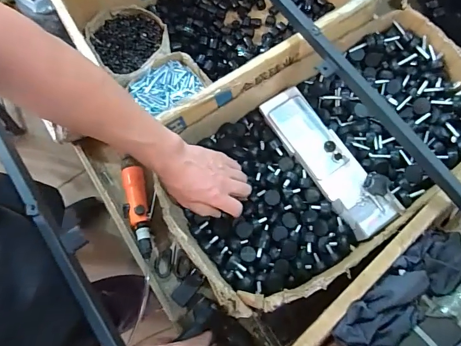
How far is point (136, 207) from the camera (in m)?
0.700
